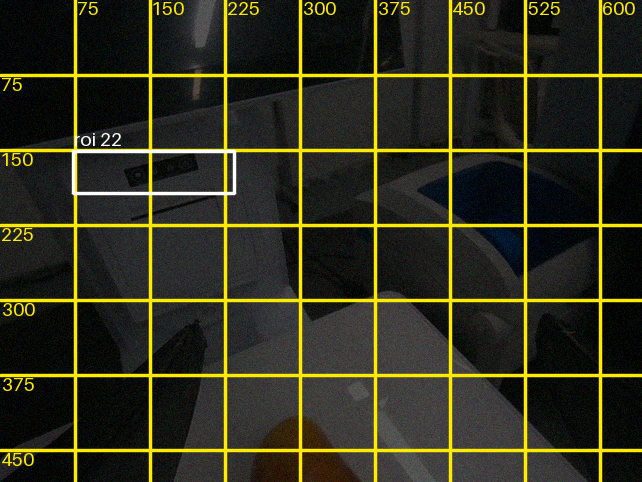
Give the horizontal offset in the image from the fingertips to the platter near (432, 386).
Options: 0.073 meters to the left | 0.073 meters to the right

0.073 meters to the right

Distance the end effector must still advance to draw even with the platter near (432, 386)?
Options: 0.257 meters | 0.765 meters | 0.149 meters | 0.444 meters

0.149 meters

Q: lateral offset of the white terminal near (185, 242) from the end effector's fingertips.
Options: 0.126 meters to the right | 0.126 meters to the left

0.126 meters to the left

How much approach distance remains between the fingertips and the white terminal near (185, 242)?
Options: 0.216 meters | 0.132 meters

0.216 meters

